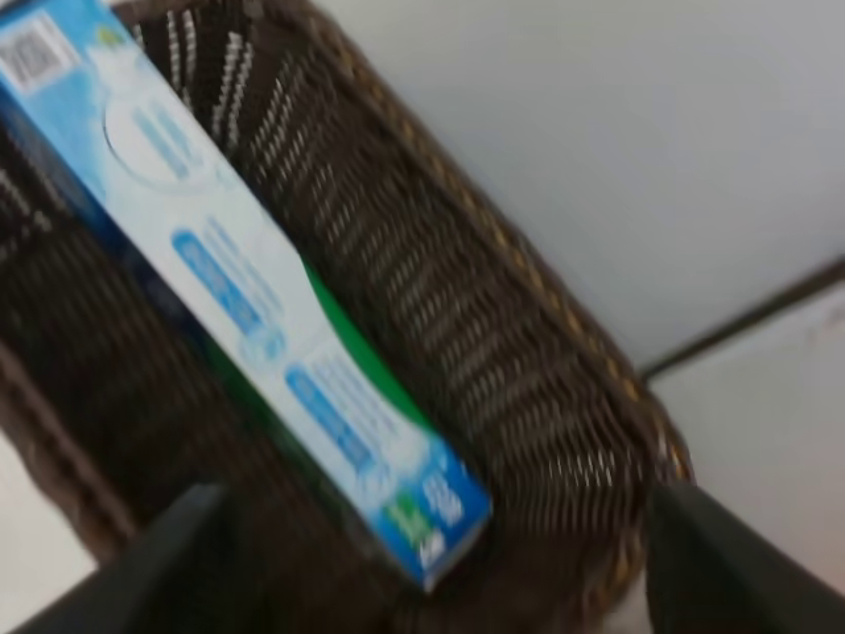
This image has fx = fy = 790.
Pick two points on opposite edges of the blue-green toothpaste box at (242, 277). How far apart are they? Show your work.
True size ≈ 4.8 cm
Opposite edges: (180, 327), (288, 242)
Size in pixels = √((288 − 180)² + (327 − 242)²) = 137 px
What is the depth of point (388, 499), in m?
0.284
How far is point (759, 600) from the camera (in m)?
0.096
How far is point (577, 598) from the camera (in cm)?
27.8
